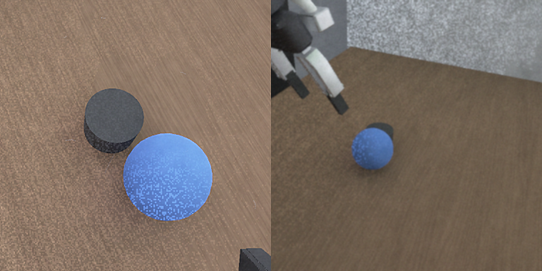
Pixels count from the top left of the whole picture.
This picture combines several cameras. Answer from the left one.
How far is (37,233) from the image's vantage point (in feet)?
0.611

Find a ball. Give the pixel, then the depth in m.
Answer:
(168, 177), 0.161 m

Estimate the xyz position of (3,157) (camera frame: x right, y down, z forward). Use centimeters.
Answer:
(-11.2, 1.9, 20.1)

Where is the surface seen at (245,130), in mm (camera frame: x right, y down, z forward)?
(113, -4, 268)

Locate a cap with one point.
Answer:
(113, 120)

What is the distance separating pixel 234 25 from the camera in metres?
0.319

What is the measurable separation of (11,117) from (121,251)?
0.151m

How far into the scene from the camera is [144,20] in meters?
0.289

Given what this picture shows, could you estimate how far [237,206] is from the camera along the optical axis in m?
0.235

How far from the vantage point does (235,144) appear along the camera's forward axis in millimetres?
259

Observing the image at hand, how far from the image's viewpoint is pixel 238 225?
0.229 metres

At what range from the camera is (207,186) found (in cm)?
17.1

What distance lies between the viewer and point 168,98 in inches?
10.23
